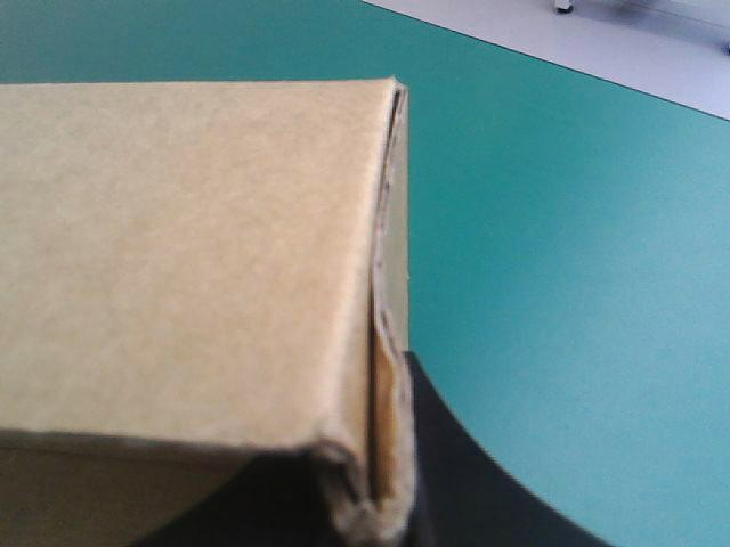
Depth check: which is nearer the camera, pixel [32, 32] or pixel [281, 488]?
Looks like pixel [281, 488].

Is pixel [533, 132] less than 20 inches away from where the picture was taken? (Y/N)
Y

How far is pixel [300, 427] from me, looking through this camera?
Somewhere near 2.7 inches.

